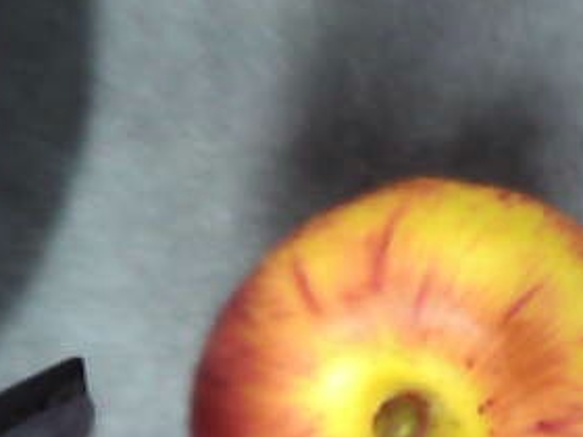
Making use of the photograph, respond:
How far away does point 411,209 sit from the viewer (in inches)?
5.02

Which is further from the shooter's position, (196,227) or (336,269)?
(196,227)

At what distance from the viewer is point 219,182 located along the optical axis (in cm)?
19.0

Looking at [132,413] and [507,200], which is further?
[132,413]

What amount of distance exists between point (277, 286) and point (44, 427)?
0.033 metres

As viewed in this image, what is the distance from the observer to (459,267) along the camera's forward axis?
0.121m

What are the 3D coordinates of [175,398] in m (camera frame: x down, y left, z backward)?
(0.036, 0.023, -0.192)

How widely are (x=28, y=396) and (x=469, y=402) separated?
54 millimetres

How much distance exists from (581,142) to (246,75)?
0.068 metres

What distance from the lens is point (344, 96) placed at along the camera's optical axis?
0.610 ft

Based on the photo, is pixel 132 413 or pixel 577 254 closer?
pixel 577 254

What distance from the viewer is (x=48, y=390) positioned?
0.400ft

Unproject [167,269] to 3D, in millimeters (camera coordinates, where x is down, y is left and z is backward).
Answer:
(10, 24, -192)

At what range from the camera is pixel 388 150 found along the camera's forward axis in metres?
0.185

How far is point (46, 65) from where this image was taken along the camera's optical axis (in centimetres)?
19.5

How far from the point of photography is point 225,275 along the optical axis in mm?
190

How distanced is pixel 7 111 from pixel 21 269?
0.103 ft

